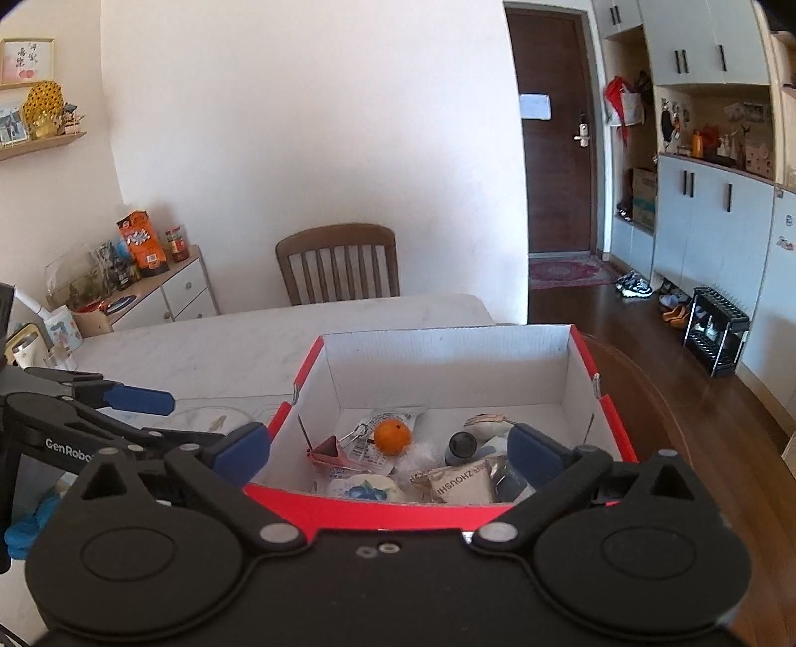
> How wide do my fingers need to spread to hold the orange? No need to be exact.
4 centimetres
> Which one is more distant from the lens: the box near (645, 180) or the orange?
the box
